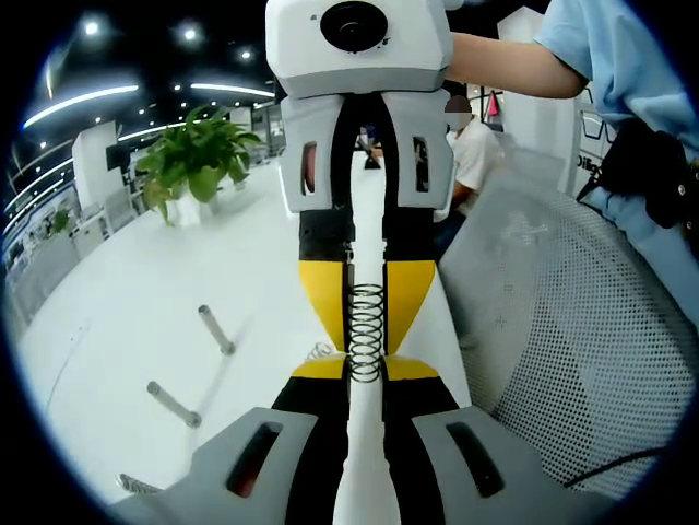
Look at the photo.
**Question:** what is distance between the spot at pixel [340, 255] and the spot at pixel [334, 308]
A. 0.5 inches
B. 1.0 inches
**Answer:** B

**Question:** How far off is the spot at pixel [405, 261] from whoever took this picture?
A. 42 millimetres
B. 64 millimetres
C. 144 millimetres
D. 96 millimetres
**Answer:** D

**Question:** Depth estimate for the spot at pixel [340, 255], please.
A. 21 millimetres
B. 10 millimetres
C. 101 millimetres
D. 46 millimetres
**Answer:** C

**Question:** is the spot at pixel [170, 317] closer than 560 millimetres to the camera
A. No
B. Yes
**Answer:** B

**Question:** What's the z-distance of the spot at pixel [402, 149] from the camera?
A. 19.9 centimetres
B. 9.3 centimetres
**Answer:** B

